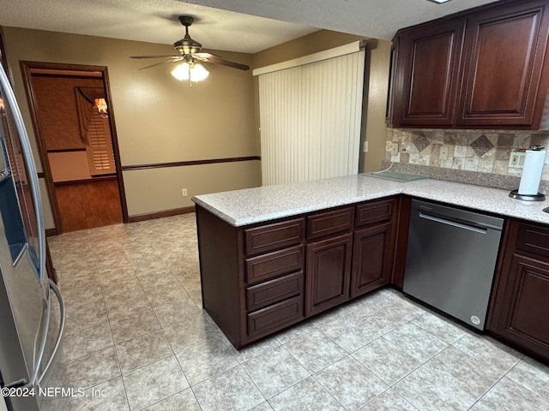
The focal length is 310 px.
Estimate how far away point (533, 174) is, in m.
1.97
